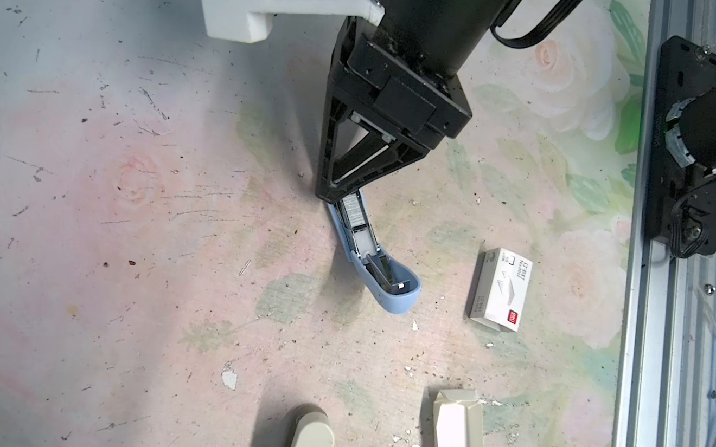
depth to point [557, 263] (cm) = 31.8
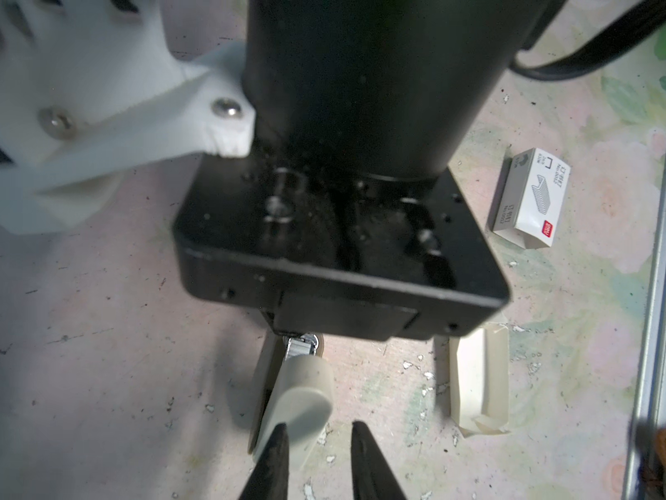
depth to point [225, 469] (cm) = 14.0
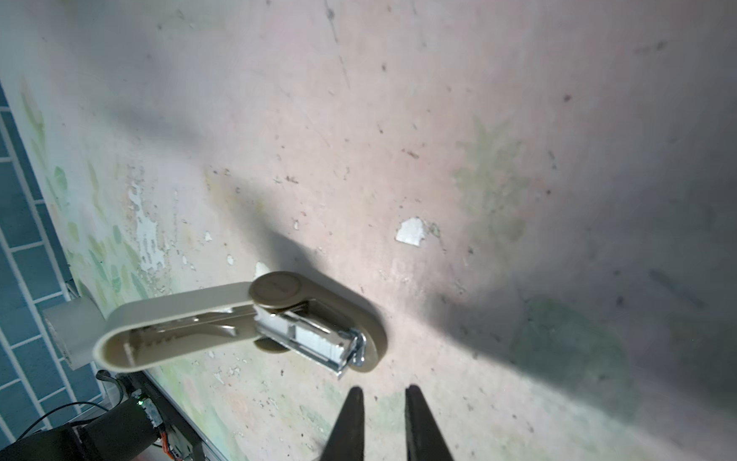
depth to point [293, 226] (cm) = 13.8
